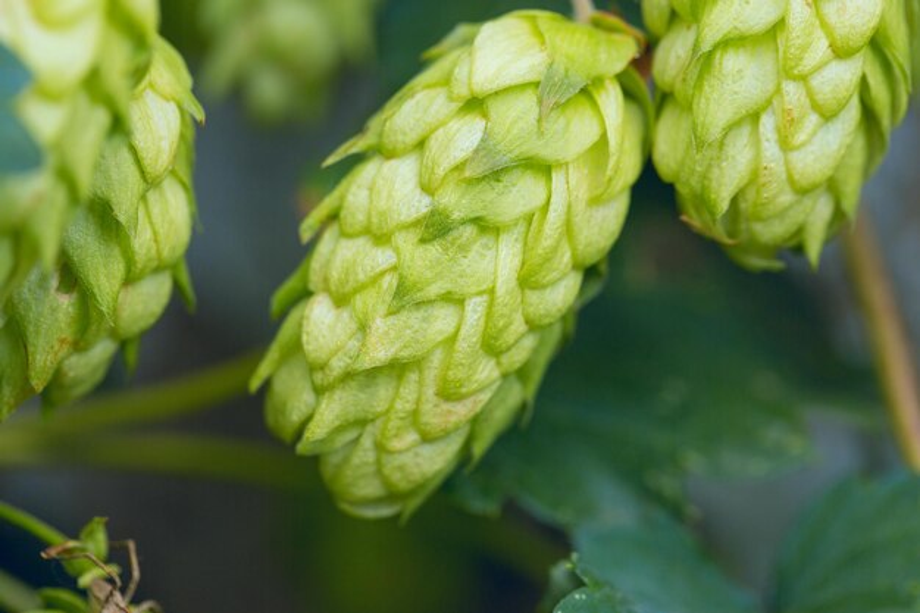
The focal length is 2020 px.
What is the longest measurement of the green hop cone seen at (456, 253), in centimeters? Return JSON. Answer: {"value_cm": 4.2}
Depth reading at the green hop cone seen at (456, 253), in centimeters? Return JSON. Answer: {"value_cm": 15.6}
